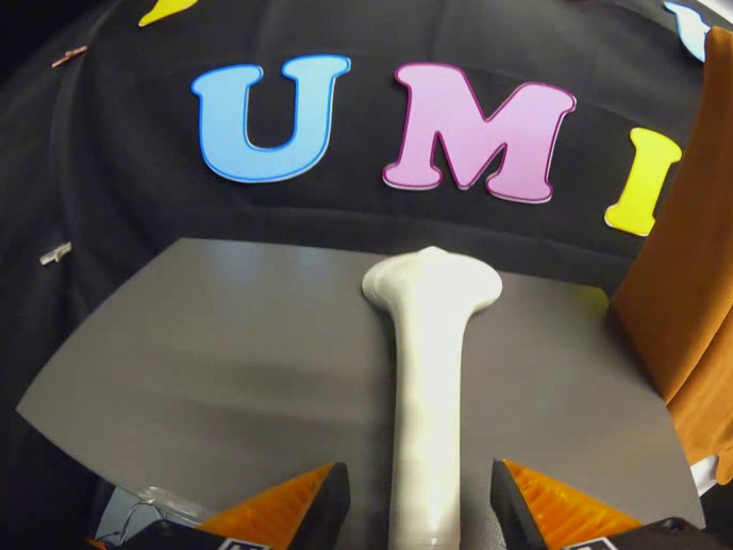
[INFO] the surface at (676, 248) distance from lens (inches): 7.9
[INFO] the surface at (603, 310) vs the surface at (407, 523) closest: surface at (407, 523)
[INFO] camera-to-surface at (495, 182) distance (inches): 26.4
[INFO] depth reading for the surface at (369, 232) (inches): 29.1
[INFO] measured distance the surface at (603, 310) to the surface at (407, 523) (inches): 12.0
[INFO] shallower of the surface at (294, 200) and the surface at (384, 423): surface at (384, 423)
